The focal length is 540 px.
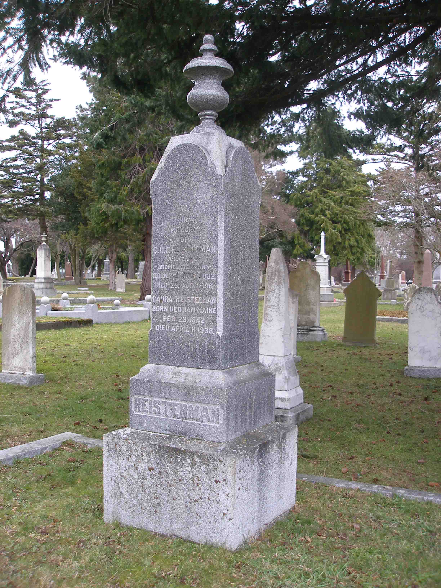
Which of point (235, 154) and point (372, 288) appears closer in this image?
point (235, 154)

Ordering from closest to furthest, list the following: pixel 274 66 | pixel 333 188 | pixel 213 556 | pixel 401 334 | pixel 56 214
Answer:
pixel 213 556 → pixel 274 66 → pixel 401 334 → pixel 56 214 → pixel 333 188

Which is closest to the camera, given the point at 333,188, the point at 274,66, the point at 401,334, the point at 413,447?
the point at 413,447

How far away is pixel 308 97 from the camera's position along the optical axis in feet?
27.6

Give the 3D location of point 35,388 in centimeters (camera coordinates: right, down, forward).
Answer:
(-280, 143, 823)

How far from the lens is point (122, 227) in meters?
25.5

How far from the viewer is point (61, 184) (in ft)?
118

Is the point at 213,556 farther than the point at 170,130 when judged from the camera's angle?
No

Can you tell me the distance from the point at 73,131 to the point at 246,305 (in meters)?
37.3

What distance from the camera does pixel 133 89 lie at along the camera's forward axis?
8.20m

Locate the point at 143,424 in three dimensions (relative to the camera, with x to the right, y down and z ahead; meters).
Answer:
(-0.56, 0.96, 3.97)

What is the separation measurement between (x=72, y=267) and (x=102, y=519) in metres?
54.3

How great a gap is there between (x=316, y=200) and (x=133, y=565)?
4155cm

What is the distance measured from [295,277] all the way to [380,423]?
277 inches

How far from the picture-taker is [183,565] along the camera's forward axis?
3268 millimetres

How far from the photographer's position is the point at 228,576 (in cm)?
316

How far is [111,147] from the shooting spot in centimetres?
2120

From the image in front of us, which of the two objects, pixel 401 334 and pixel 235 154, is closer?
pixel 235 154

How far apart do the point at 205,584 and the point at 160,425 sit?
1133 mm

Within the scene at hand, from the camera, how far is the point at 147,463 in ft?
12.1

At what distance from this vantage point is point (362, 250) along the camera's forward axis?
43.5m

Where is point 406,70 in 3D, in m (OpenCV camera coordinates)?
(2.88, -3.47, 8.42)

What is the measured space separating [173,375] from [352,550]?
1.64 m
